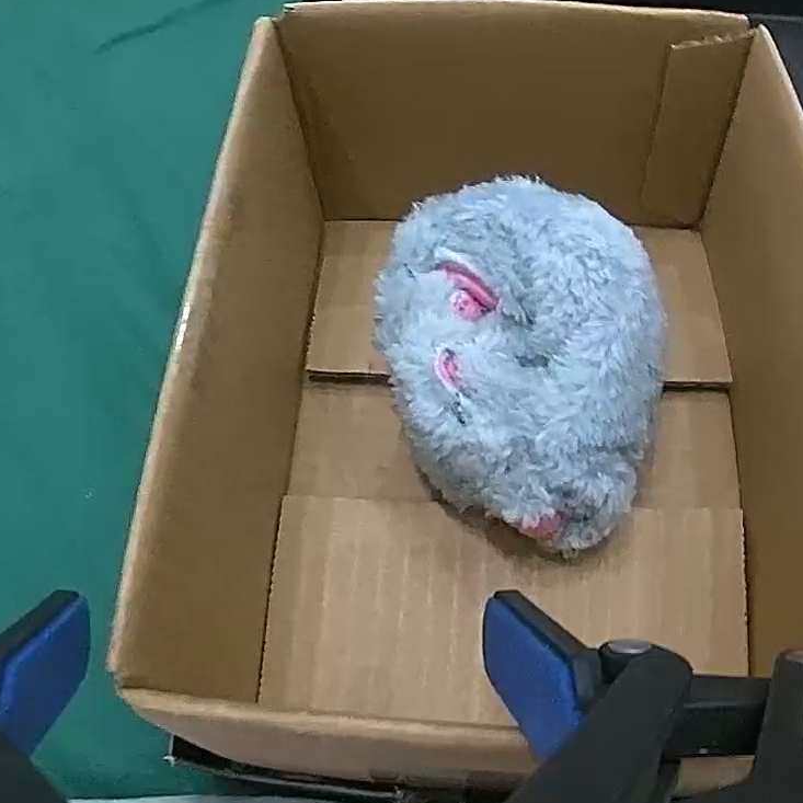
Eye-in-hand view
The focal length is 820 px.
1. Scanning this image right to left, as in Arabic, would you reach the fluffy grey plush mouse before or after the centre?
before
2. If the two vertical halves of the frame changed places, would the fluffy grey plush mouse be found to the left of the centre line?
yes
